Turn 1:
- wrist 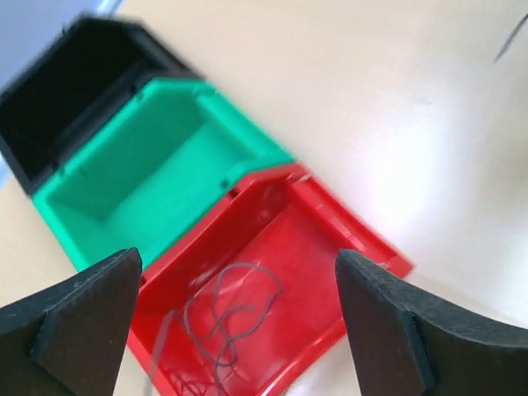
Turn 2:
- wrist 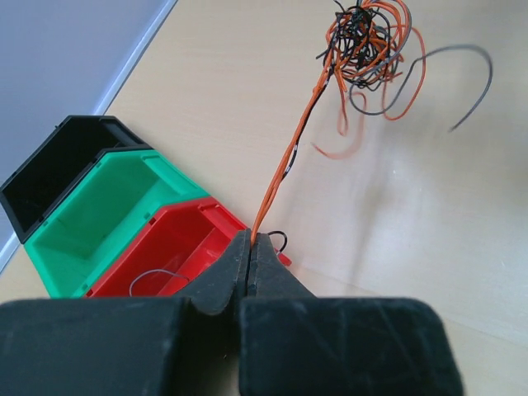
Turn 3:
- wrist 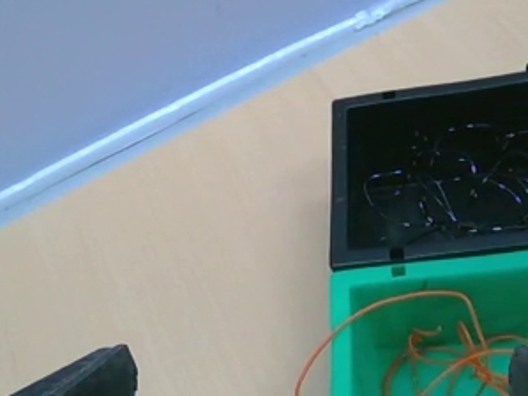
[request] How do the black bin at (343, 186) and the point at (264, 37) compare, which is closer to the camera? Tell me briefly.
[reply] Pretty sure it's the black bin at (343, 186).
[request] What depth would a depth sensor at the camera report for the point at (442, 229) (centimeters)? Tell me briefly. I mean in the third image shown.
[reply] 41.3 cm, roughly.
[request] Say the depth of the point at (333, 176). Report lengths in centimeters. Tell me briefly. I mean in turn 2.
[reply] About 35.1 cm.
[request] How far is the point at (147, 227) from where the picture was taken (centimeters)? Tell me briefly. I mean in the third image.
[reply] 50.1 cm, roughly.
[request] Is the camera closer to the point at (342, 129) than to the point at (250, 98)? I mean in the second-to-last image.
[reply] Yes
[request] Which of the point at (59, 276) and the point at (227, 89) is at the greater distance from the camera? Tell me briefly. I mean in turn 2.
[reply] The point at (227, 89) is more distant.
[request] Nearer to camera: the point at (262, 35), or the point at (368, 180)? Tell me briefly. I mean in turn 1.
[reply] It's the point at (368, 180).
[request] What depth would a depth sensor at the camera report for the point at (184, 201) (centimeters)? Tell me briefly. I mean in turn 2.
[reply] I'd say 33.1 cm.
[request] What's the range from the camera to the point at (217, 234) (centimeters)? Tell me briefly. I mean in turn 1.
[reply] Maybe 28.6 cm.
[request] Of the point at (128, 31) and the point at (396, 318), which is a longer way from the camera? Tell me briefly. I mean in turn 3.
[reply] I think the point at (128, 31).
